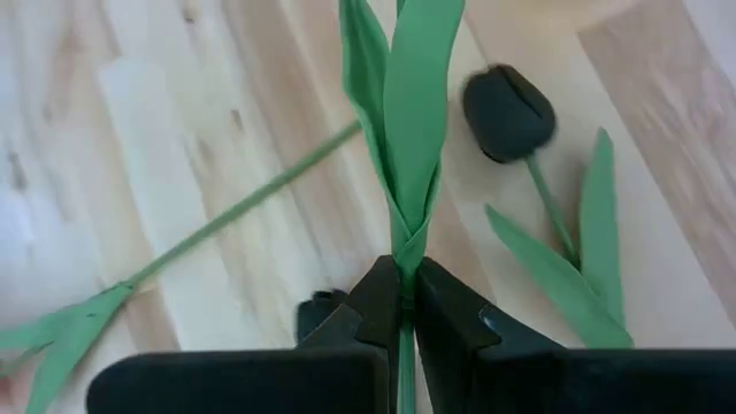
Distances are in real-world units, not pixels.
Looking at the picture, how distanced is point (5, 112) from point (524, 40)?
341 mm

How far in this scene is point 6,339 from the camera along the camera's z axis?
22.0 centimetres

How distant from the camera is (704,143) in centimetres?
16.5

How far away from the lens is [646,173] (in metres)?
0.169

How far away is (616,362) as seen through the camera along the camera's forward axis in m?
0.035

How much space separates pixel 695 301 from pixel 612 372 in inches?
6.88

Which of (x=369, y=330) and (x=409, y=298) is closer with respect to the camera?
(x=369, y=330)

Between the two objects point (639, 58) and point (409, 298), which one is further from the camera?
point (639, 58)

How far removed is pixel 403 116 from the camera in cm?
8.9

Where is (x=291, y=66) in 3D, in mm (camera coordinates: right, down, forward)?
(-46, -83, 213)

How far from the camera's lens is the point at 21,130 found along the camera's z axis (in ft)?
0.832

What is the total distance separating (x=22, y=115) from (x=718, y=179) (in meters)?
0.408

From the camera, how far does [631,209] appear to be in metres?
0.169

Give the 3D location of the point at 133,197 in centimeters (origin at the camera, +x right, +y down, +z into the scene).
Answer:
(-14.7, -0.8, 22.9)

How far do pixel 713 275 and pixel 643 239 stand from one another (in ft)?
0.100

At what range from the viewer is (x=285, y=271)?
0.203 meters

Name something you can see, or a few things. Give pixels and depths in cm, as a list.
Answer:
- black tulip (506, 112): 16.0 cm

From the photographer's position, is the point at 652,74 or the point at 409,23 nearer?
the point at 409,23
